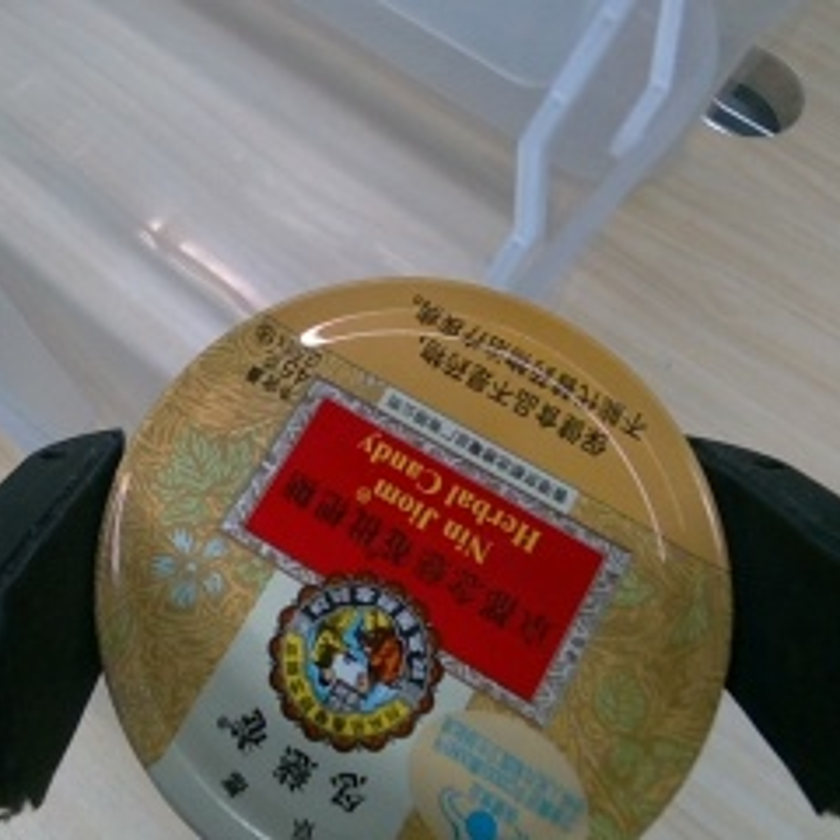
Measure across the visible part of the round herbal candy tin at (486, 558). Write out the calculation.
True span ≈ 6.6 cm
Opposite edges: (102, 562), (722, 556)
Span in the image = √((722 - 102)² + (562 - 556)²) = 620 px
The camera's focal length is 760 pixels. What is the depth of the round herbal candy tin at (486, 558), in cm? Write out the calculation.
Depth = focal length · true span / span in the image = 760 · 6.6 / 620 = 8.1 cm
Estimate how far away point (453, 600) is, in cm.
7.8
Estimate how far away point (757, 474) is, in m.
0.085
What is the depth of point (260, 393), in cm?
8.3
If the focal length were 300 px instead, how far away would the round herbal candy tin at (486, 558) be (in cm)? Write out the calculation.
Depth = focal length · true span / span in the image = 300 · 6.6 / 620 = 3.2 cm
